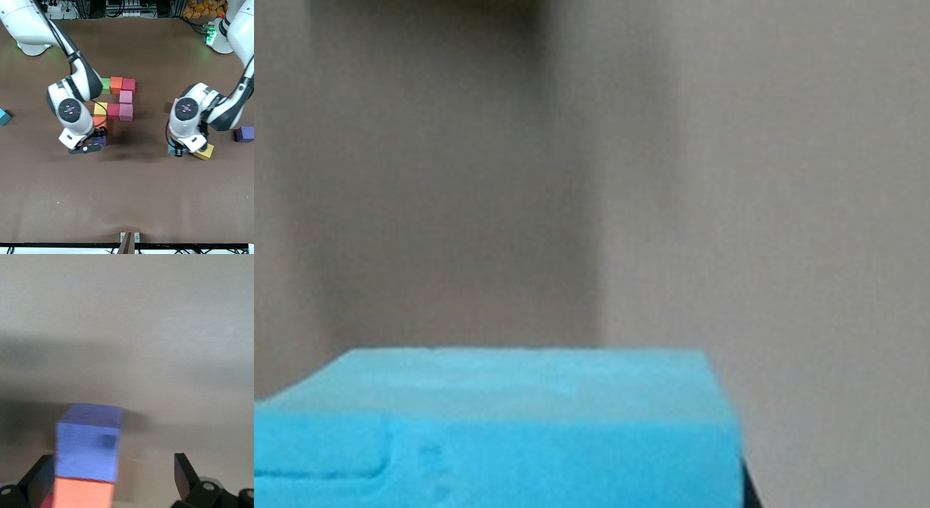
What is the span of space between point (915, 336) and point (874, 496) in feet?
0.137

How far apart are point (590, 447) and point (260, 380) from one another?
155 mm

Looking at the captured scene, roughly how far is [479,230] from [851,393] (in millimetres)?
101

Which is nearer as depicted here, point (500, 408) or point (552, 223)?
point (500, 408)

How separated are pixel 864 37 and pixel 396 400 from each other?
164mm

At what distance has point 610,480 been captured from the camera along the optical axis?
117 mm

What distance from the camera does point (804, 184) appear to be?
24.7cm

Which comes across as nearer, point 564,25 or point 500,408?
point 500,408

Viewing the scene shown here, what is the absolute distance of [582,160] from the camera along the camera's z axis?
24.4 centimetres

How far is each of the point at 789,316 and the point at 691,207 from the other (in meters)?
0.037

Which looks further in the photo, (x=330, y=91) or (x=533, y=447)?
(x=330, y=91)

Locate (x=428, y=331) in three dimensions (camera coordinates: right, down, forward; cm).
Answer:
(-4.0, 1.9, 24.8)

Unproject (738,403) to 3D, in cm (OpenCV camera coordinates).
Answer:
(3.6, 3.7, 25.4)

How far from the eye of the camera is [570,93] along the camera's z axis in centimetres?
24.2

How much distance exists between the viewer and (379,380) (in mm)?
144

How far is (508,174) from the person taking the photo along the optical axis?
244mm

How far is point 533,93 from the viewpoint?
242mm

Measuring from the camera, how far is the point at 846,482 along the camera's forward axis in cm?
25.8

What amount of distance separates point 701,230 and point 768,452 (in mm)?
58

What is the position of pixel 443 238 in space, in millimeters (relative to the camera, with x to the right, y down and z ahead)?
(-36, -4, 246)

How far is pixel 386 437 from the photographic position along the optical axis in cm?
11.8
